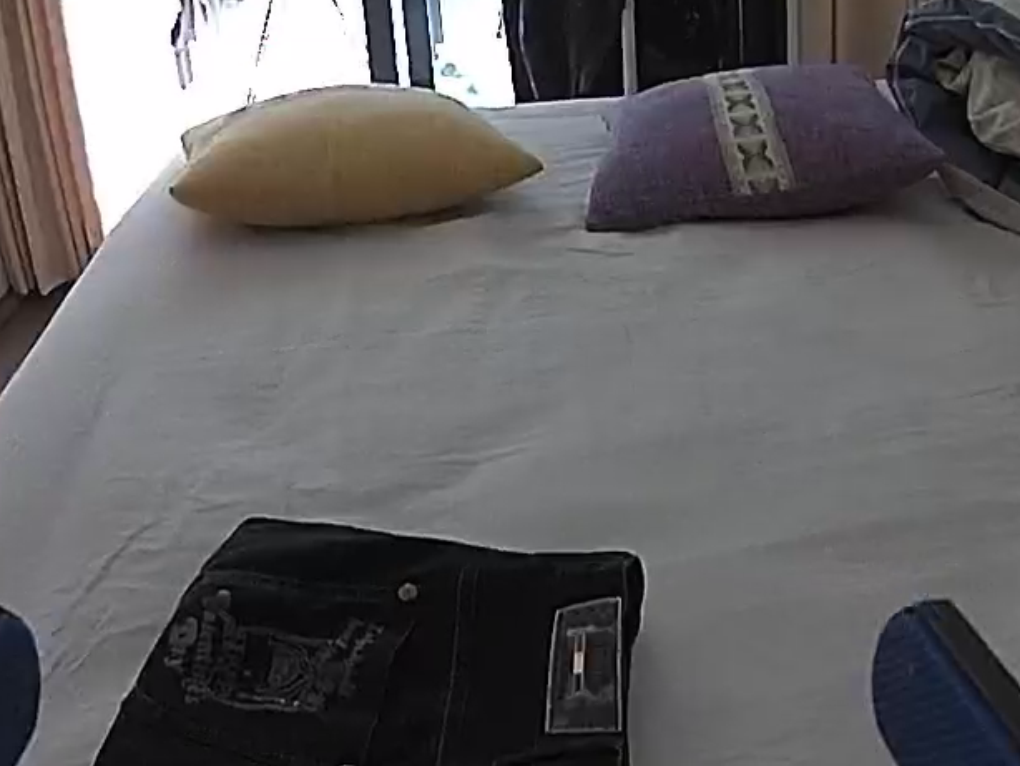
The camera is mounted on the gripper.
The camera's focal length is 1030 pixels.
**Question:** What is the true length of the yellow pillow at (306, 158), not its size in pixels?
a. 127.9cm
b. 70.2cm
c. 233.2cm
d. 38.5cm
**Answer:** d

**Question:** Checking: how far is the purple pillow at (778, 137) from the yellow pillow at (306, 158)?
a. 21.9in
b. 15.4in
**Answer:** a

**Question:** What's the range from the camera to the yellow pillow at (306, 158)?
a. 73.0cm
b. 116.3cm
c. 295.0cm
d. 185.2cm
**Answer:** b

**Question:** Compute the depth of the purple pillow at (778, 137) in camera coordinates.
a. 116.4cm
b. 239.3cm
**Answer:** a

